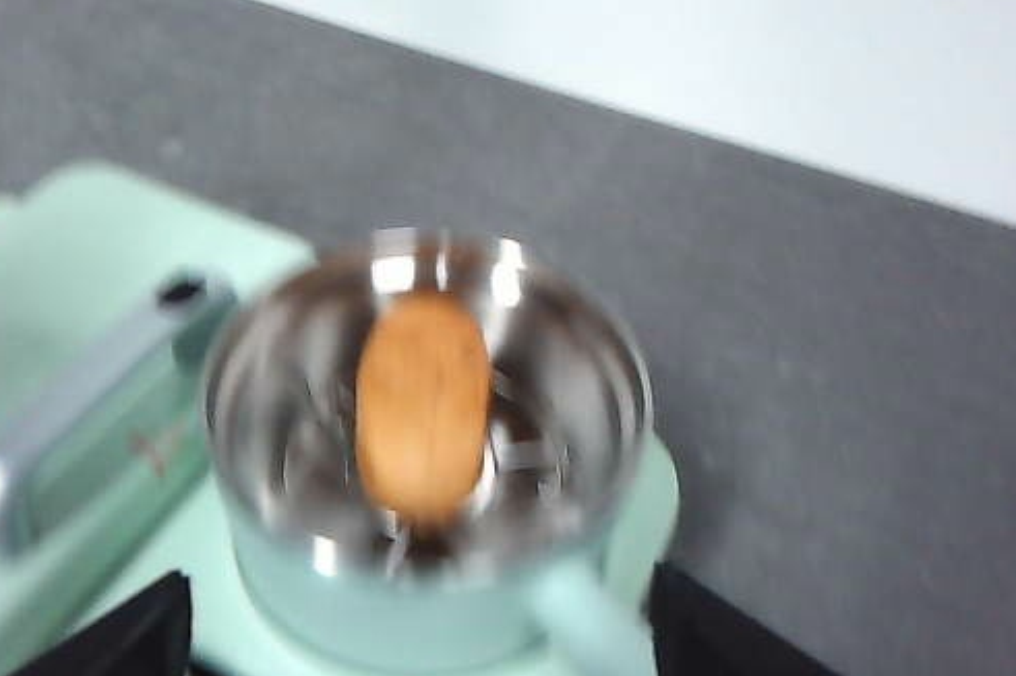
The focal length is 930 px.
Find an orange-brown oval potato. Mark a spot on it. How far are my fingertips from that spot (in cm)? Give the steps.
Where the fingertips would meet: at (427, 598), depth ≈ 12.3 cm
Orange-brown oval potato: at (425, 373), depth ≈ 33.1 cm
Ahead = object depth - fingertip depth = 33.1 - 12.3 = 20.8 cm
Right of the fingertips ≈ 0.1 cm
Down from the fingertips ≈ -3.0 cm
Distance = √(ahead² + right² + down²) = √(20.8² + 0.1² + (-3.0)²) = 21.0 cm
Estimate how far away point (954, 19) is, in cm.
55.6
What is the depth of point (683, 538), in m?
0.452
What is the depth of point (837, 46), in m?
0.599
